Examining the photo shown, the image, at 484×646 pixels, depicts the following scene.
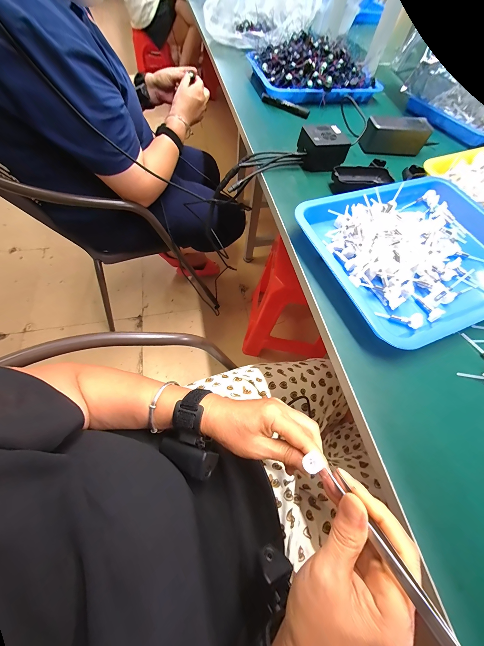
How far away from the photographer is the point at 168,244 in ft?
2.539

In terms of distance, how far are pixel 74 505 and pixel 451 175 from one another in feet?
2.458

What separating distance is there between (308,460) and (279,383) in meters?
0.253

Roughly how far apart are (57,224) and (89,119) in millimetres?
364

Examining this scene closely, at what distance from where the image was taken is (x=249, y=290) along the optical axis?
1226mm

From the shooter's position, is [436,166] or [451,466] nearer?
[451,466]

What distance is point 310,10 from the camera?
2.384 ft

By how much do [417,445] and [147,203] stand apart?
0.734m

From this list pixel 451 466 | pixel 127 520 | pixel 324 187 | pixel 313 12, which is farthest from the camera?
pixel 313 12

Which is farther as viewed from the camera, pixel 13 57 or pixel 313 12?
pixel 313 12

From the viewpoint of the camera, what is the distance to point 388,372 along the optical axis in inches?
10.84

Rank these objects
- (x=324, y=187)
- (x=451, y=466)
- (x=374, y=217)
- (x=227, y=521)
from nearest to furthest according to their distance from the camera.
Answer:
(x=451, y=466) < (x=227, y=521) < (x=374, y=217) < (x=324, y=187)

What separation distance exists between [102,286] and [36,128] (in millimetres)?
516

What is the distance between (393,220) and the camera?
34.4 centimetres

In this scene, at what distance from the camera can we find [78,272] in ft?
4.104

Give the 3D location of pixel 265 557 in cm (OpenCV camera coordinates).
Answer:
(2.4, 24.2, 23.7)

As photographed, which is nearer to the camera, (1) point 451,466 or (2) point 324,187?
(1) point 451,466

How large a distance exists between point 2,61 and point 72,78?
0.324 ft

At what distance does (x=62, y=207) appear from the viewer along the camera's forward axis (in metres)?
0.607

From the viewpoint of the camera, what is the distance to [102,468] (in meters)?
0.210

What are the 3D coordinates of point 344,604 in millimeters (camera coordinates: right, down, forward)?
(68, 187, 152)

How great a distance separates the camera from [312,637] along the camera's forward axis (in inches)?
6.06

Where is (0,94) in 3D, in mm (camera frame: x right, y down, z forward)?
(-426, -402, 404)
